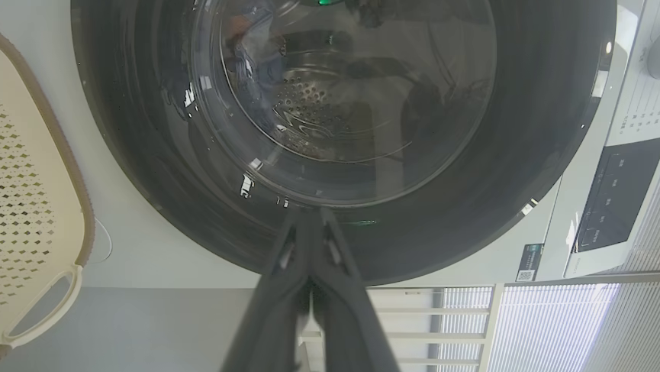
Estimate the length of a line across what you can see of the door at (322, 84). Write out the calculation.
True size ≈ 45.0 cm
Edge pixels: (84, 84), (593, 84)
Apparent size = 593 - 84 = 509 px
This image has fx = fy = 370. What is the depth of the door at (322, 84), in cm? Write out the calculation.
Distance = focal length × true size / apparent size = 370 × 45.0 / 509 = 32.7 cm
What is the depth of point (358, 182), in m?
0.415
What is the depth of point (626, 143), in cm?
37.3
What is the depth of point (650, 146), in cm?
37.6
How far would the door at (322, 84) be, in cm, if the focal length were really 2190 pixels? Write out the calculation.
Distance = focal length × true size / apparent size = 2190 × 45.0 / 509 = 193.6 cm
